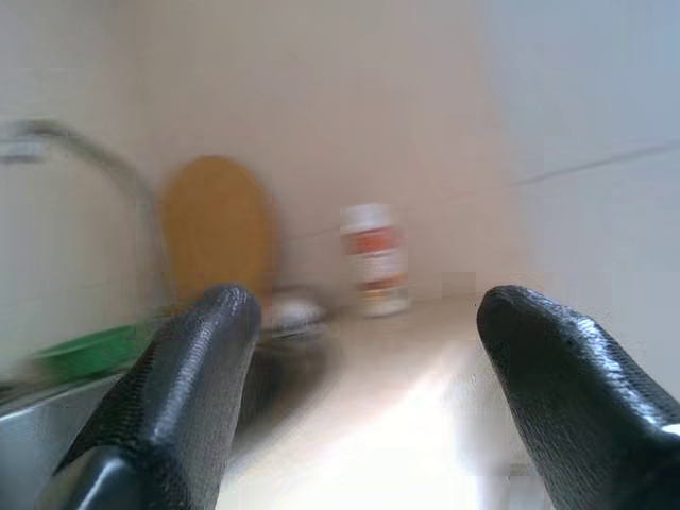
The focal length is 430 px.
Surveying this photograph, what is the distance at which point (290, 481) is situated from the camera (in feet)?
0.66

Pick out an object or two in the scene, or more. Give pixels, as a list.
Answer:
- bottle [372, 261]

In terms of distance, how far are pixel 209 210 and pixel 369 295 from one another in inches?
15.56

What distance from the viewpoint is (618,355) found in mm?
68

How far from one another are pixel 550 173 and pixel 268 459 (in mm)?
412

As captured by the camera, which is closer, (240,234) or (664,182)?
(664,182)

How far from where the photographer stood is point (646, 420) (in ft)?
0.18

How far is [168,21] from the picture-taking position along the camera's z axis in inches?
33.49

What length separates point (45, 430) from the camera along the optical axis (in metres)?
0.47

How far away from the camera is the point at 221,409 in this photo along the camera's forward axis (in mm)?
75

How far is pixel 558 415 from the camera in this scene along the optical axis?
2.74 inches

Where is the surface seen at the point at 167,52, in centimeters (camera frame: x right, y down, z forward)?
(-35.1, -40.6, 86.2)

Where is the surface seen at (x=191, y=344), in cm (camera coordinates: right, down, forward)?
(-2.5, 1.5, 7.1)

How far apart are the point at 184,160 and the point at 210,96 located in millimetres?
133

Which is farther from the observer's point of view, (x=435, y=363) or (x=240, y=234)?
(x=240, y=234)

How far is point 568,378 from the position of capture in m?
0.07

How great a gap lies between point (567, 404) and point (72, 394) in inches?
23.12

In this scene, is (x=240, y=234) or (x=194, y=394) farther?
(x=240, y=234)
